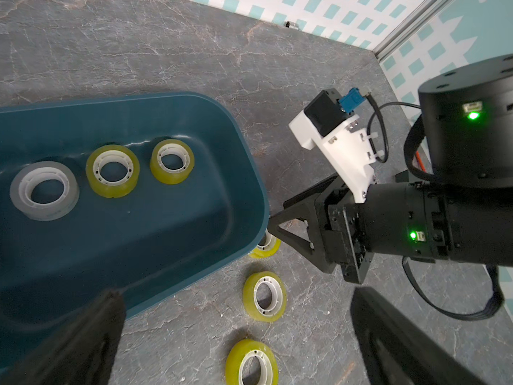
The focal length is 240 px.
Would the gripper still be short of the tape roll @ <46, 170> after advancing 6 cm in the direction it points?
Yes.

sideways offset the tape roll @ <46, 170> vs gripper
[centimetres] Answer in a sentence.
Measured sideways from the fingers, the position of the tape roll @ <46, 170> is 16.8 cm left.

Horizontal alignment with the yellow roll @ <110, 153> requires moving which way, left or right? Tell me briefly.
The yellow roll @ <110, 153> lies to the gripper's left.

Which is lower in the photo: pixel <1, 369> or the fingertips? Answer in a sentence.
In the photo, pixel <1, 369> appears lower than the fingertips.

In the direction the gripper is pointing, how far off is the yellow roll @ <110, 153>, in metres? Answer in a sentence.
The remaining forward travel before the fingers are even with the yellow roll @ <110, 153> is 0.162 m.

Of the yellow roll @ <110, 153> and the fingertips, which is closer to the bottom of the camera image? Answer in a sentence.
The fingertips are nearer the bottom of the camera image than the yellow roll @ <110, 153>.

